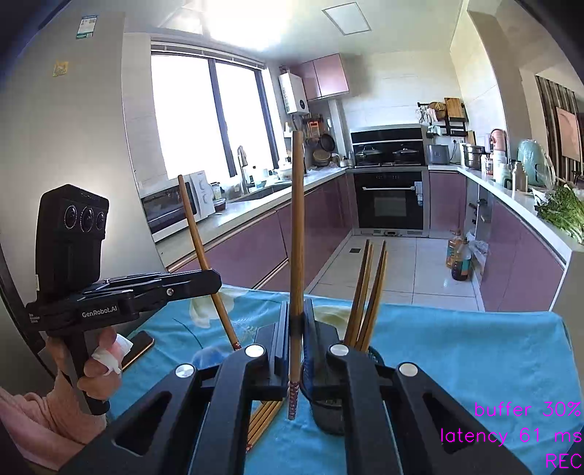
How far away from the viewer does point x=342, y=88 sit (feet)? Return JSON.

{"answer_ft": 6.8}

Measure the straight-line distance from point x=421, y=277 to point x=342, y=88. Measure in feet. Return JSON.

{"answer_ft": 7.3}

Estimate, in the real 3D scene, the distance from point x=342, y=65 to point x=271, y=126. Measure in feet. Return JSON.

{"answer_ft": 3.9}

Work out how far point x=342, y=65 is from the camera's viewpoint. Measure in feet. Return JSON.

{"answer_ft": 6.3}

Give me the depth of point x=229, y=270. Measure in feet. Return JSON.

{"answer_ft": 3.2}

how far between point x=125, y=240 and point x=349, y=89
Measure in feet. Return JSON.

{"answer_ft": 8.8}

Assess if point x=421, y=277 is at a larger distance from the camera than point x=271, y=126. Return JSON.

{"answer": false}

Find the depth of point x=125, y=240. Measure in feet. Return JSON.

{"answer_ft": 1.6}

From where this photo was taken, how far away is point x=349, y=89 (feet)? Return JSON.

{"answer_ft": 6.7}

